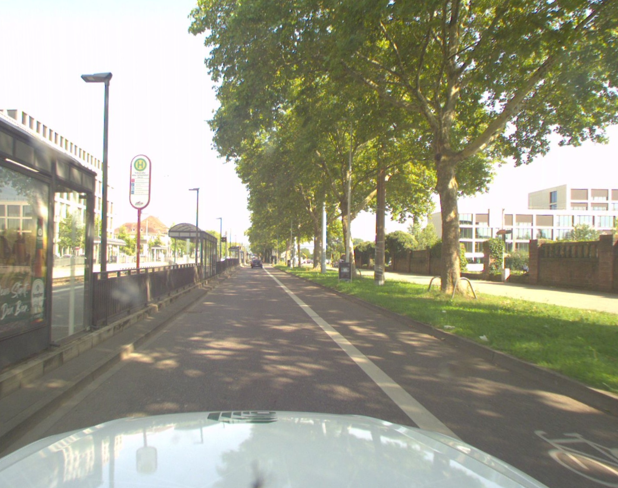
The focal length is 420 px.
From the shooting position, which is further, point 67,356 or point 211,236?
point 211,236

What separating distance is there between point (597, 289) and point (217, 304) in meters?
17.5

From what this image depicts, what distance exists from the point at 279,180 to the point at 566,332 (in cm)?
2353

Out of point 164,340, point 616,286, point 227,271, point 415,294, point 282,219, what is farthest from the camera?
point 282,219

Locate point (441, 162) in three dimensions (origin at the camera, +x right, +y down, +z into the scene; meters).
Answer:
(4.50, -2.85, 16.04)

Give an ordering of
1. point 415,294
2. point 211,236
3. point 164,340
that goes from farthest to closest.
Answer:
point 211,236
point 415,294
point 164,340

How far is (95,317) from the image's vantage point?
633cm

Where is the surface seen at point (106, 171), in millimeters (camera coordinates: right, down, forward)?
(-3848, -1353, 7358)

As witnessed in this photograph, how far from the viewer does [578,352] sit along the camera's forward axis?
21.7ft

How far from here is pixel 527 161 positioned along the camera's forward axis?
21.6 m

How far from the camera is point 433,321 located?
369 inches

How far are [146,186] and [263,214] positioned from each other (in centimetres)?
4869

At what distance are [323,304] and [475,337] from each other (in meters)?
7.07

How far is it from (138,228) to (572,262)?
21434mm

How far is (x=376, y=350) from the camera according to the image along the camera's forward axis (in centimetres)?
708

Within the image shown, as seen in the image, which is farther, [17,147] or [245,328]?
[245,328]

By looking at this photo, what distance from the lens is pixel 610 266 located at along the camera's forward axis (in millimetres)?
20822

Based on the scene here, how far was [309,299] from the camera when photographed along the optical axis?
1558 centimetres

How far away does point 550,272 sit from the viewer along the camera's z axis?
2460 cm

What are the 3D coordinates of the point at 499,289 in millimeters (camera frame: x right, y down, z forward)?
(8996, 2219, 22472)

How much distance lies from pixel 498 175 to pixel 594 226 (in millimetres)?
69713

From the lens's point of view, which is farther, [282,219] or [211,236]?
[282,219]

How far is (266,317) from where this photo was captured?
35.5 ft
